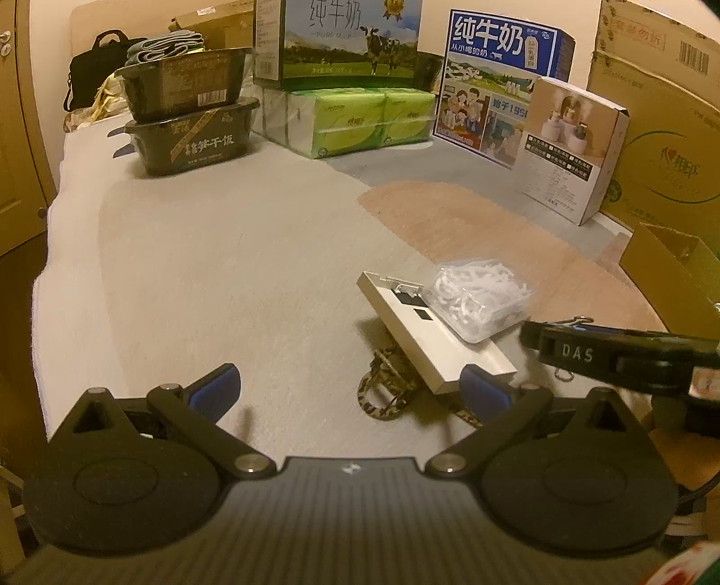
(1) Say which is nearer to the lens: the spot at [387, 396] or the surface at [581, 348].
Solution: The surface at [581, 348]
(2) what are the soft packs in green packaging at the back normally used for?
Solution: they look like tissues, used for wiping hands, faces or spills.
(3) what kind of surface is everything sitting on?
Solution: a table covered with a pale, off-white cloth or sheet.
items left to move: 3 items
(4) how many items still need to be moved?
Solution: 3 items
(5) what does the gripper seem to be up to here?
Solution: handling small items on a table
